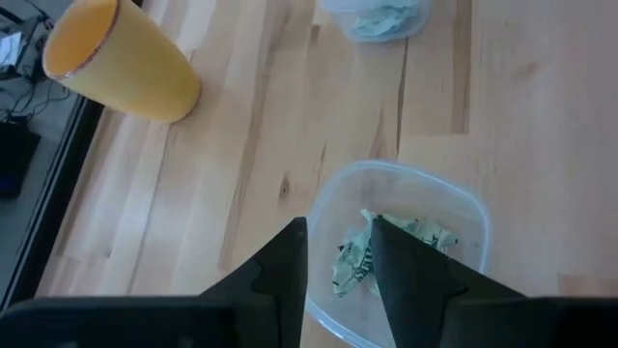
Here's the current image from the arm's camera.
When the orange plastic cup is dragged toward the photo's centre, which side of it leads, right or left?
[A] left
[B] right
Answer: B
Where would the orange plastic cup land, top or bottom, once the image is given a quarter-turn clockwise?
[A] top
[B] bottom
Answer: A
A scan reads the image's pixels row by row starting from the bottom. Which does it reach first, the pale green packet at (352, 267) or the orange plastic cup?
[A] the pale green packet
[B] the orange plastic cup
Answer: A
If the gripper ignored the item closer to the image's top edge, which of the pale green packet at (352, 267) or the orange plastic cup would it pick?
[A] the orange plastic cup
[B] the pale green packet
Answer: B
